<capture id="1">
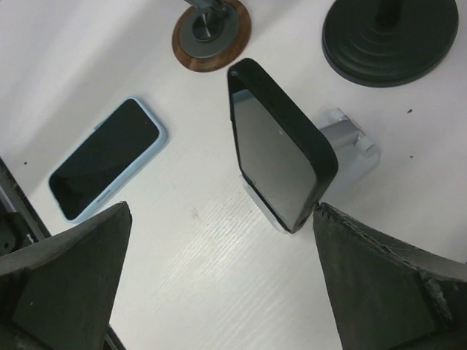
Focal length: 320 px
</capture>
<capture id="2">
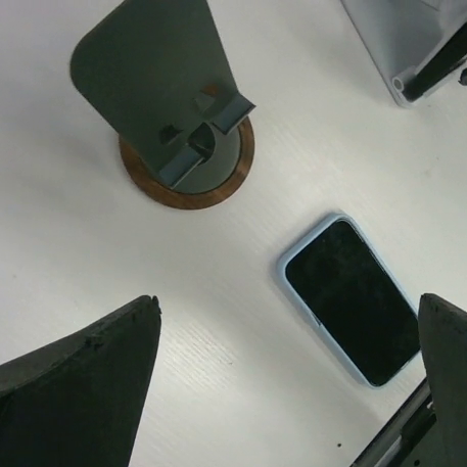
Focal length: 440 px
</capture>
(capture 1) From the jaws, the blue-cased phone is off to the left as seen in the photo.
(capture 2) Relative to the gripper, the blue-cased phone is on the right.
